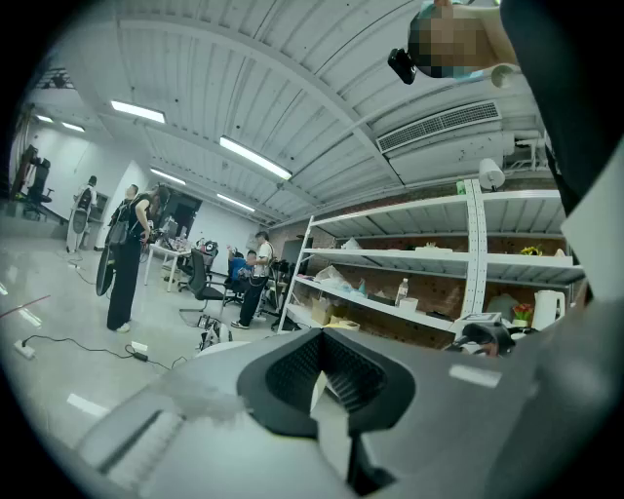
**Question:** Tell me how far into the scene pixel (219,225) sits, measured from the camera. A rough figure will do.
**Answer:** 15 ft.

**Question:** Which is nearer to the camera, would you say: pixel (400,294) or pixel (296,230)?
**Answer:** Pixel (400,294).

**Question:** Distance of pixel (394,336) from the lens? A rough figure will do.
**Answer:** 4 ft.

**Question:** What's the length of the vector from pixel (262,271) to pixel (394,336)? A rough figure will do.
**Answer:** 6 ft.

